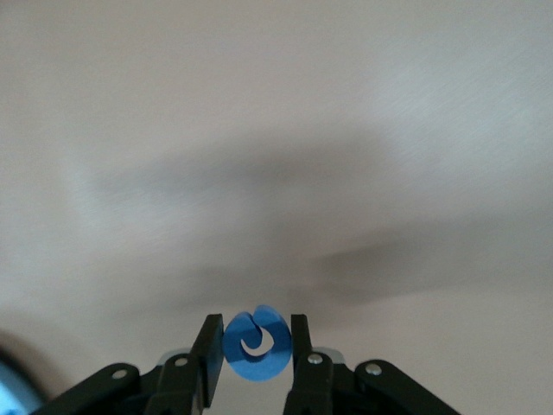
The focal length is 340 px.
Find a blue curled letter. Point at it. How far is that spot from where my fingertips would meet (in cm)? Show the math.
Where the fingertips would meet: pixel (256, 330), depth ≈ 16.4 cm
Blue curled letter: pixel (262, 367), depth ≈ 15.1 cm
Ahead = object depth - fingertip depth = 15.1 - 16.4 = -1.3 cm
Right of the fingertips ≈ 0.3 cm
Down from the fingertips ≈ 1.2 cm
Distance = sqrt(ahead^2 + right^2 + down^2) = sqrt((-1.3)^2 + 0.3^2 + 1.2^2) = 1.8 cm
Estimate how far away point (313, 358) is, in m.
0.116
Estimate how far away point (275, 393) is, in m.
0.229
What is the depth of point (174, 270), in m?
0.230
